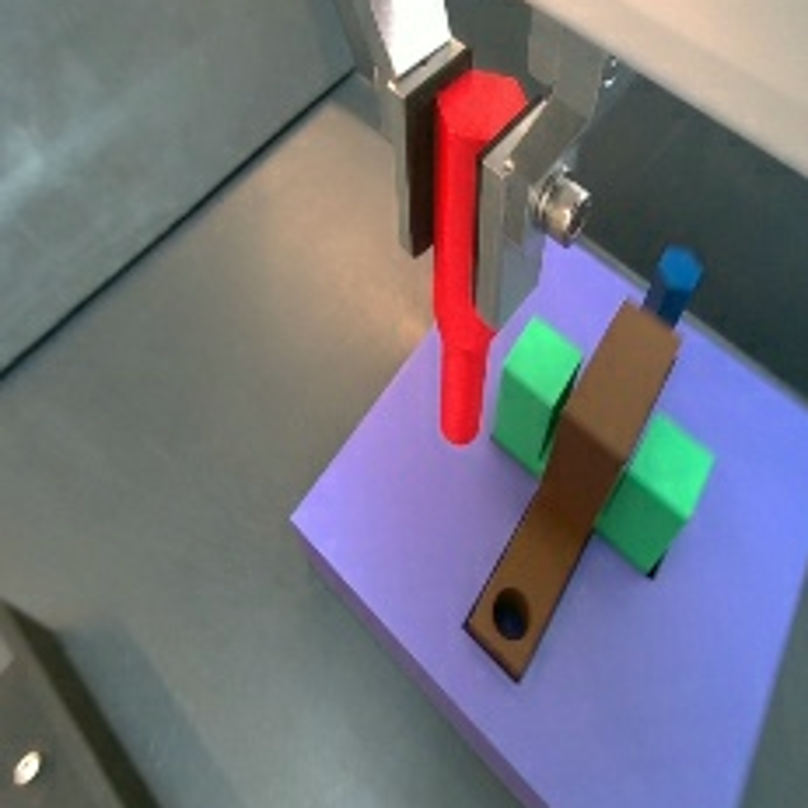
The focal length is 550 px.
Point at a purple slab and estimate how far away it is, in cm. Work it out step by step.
Position in the image: (638, 697)
Edges: (318, 485), (789, 621)
Size in the image = √((789 − 318)² + (621 − 485)²) = 490 px
True size ≈ 24.9 cm
Distance = focal length × true size ÷ size in the image = 550 × 24.9 ÷ 490 = 27.9 cm
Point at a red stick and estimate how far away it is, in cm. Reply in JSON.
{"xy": [477, 106], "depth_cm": 12.8}
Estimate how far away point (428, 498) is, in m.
0.298
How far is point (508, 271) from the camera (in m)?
0.135
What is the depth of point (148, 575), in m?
0.329
